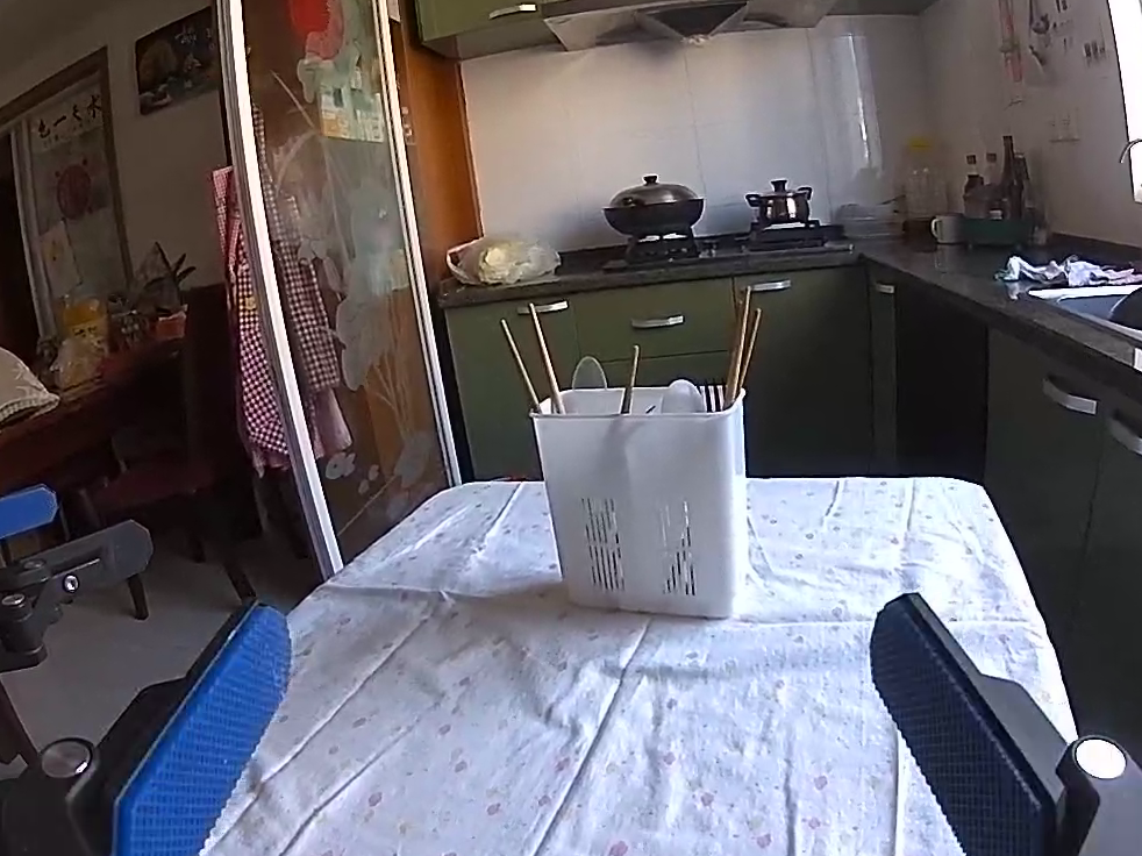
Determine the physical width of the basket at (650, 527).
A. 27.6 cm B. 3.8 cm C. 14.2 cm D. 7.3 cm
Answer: C.
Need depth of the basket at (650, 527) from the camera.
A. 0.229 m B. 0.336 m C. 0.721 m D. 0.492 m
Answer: D.
